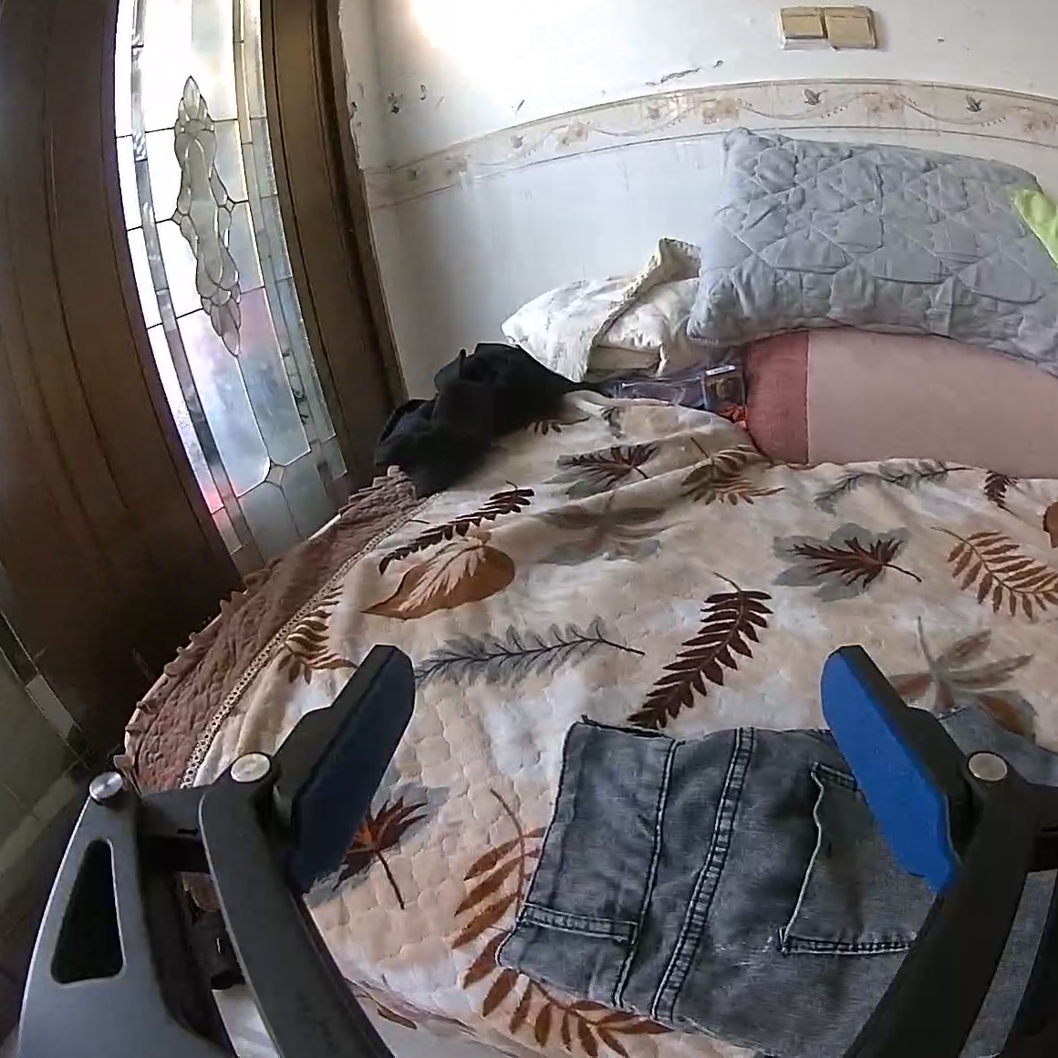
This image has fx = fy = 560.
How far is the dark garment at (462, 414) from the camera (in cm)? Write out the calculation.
Real span ≈ 28.5 cm
Opposite edges: (385, 468), (538, 362)
Apparent span = sqrt((538 - 385)^2 + (468 - 362)^2) = 186 px
Distance = focal length * real span / apparent span = 560 * 28.5 / 186 = 85.8 cm
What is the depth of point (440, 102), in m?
0.976
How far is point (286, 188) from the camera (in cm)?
88.1
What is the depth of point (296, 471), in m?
1.038
